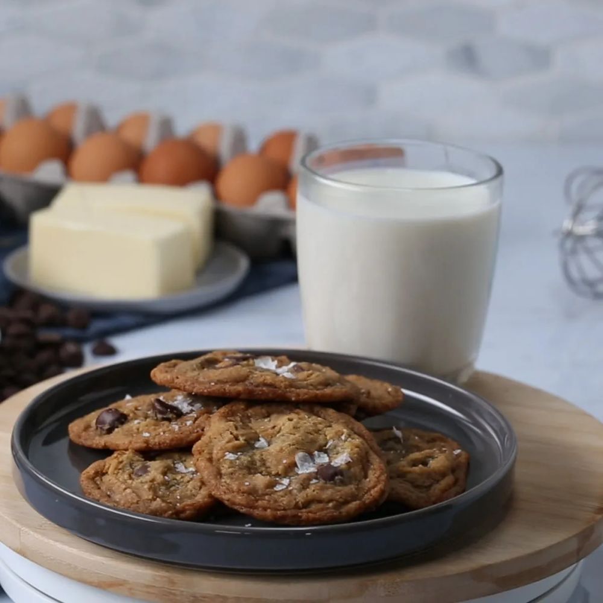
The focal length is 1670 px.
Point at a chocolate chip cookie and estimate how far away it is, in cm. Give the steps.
Position in the image: (255, 378)
Edge pixels: (152, 371), (357, 389)
Size in the image = √((357 - 152)² + (389 - 371)²) = 206 px
True size ≈ 7.8 cm
Distance from the camera = focal length × true size / size in the image = 1670 × 7.8 / 206 = 63.2 cm
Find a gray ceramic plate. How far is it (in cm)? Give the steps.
Position in the image: (246, 533)
Edge pixels: (15, 476), (511, 483)
Size in the image = √((511 - 15)² + (483 - 476)²) = 496 px
True size ≈ 17.8 cm
Distance from the camera = focal length × true size / size in the image = 1670 × 17.8 / 496 = 59.9 cm
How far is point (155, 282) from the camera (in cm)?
94.2
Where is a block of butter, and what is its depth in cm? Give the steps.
Position in the image: (110, 254)
Edge pixels: (29, 245), (192, 262)
Size in the image = √((192 - 29)² + (262 - 245)²) = 164 px
True size ≈ 9.4 cm
Distance from the camera = focal length × true size / size in the image = 1670 × 9.4 / 164 = 95.7 cm
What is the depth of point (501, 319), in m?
0.939
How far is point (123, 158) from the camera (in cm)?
106.3
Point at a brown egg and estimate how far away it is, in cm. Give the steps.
Position in the image: (177, 164)
Edge pixels: (140, 166), (216, 163)
Size in the image = √((216 - 140)² + (166 - 163)²) = 76 px
True size ≈ 4.8 cm
Distance from the camera = focal length × true size / size in the image = 1670 × 4.8 / 76 = 105.5 cm
